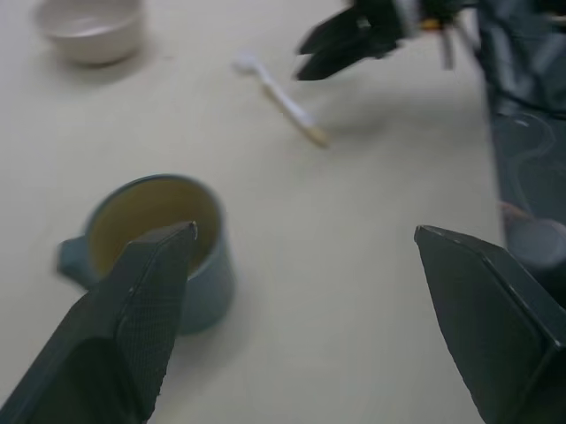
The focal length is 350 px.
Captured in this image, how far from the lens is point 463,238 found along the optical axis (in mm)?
85

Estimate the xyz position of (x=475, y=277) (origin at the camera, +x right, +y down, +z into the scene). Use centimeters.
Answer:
(4.1, 1.4, 7.3)

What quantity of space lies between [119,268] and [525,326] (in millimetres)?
77

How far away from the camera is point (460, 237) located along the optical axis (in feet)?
0.282

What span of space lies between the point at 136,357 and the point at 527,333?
0.229 ft

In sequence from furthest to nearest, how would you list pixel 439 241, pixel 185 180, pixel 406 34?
pixel 406 34, pixel 185 180, pixel 439 241

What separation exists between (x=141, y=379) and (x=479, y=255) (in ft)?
0.240

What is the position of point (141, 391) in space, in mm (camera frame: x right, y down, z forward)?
(-27, 34, 66)

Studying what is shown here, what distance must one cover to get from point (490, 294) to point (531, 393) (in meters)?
0.018

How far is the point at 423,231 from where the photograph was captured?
0.331 feet

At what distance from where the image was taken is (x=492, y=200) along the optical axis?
0.344 m

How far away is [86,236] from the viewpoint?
0.198 metres

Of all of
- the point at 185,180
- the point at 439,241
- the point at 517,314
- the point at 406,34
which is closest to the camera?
the point at 517,314

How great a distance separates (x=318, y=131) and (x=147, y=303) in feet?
1.109

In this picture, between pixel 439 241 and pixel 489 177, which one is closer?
pixel 439 241

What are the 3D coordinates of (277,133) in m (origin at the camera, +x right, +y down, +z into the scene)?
(-0.006, -0.087, 0.383)

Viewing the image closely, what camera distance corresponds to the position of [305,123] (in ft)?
1.273

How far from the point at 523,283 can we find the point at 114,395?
0.078 meters

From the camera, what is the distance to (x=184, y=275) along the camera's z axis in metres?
0.092

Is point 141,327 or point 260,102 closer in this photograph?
point 141,327

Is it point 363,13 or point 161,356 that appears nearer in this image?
point 161,356

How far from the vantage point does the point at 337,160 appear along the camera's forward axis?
1.183ft

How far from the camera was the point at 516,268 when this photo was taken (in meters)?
0.070
